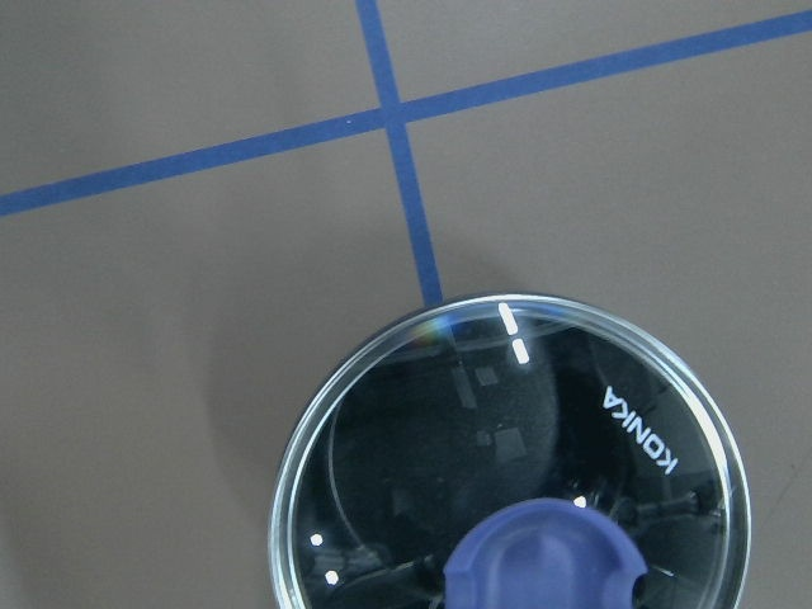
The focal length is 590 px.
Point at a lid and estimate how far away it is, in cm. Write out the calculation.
Location: (486, 405)
Edges: (286, 451), (736, 451)
Span in pixels = 736 - 286 = 450 px
Actual span ≈ 16.6 cm
Distance = focal length × actual span / span in pixels = 590 × 16.6 / 450 = 21.8 cm
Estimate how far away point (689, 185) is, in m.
0.30
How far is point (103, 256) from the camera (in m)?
0.29
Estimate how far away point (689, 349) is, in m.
0.30
